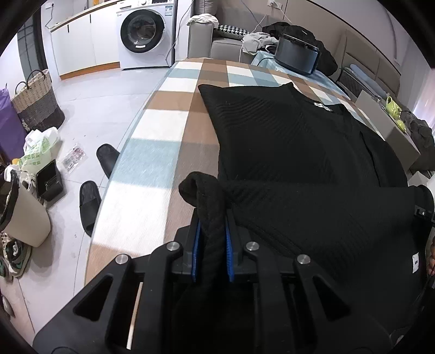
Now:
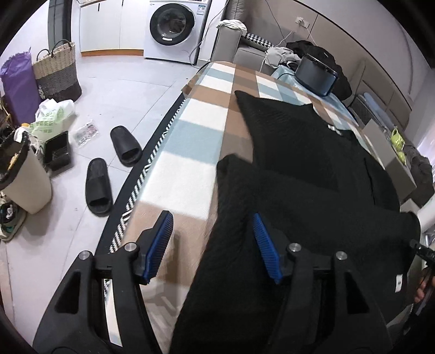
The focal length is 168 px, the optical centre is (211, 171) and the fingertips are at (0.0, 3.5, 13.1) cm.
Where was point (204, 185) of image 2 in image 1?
[157, 214]
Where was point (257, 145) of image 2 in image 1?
[223, 144]
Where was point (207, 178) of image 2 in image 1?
[160, 206]
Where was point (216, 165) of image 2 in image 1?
[171, 188]
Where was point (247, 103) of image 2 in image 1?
[211, 97]
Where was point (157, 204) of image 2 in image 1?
[108, 244]
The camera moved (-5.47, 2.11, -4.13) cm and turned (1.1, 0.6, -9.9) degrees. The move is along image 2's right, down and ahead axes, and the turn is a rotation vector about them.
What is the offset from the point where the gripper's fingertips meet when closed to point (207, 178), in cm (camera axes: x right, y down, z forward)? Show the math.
Match in image 1: (160, 206)
Lens distortion: small
Corrected for the turn = (160, 206) rotated by (-1.1, -0.6, 9.9) degrees = (152, 200)
Disparity in x = 152 - 207 = -55 px
Pixels from centre = 152 - 211 = -59 px
Depth = (focal length * move right - pixels from centre * move ahead) / disparity = (168 * (-5.47) - (-59) * (-4.13)) / (-55) = (-918.96 - 243.67) / (-55) = -1162.63 / (-55) = 21.1 cm
Right of the camera = (x - centre x) * depth / focal length = (207 - 211) * 21.1 / 168 = -0.5 cm
Down from the camera = (y - centre y) * depth / focal length = (178 - 171) * 21.1 / 168 = 0.9 cm
From the fingertips = (right, down, depth) - fingertips = (-0.5, 0.9, 21.1) - (0.0, 3.5, 13.1) = (-0.5, -2.6, 8.0) cm
Between the fingers? no
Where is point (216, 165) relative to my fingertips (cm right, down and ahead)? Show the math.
Match in image 1: (171, 188)
Lens distortion: small
Corrected for the turn = (171, 188) rotated by (-1.1, -0.6, 9.9) degrees = (166, 184)
Disparity in x = 166 - 216 = -50 px
Pixels from centre = 166 - 211 = -45 px
Depth = (focal length * move right - pixels from centre * move ahead) / disparity = (168 * (-5.47) - (-45) * (-4.13)) / (-50) = (-918.96 - 185.85) / (-50) = -1104.81 / (-50) = 22.1 cm
Right of the camera = (x - centre x) * depth / focal length = (216 - 211) * 22.1 / 168 = 0.7 cm
Down from the camera = (y - centre y) * depth / focal length = (165 - 171) * 22.1 / 168 = -0.8 cm
From the fingertips = (right, down, depth) - fingertips = (0.7, -0.8, 22.1) - (0.0, 3.5, 13.1) = (0.7, -4.3, 9.0) cm
Between the fingers? no
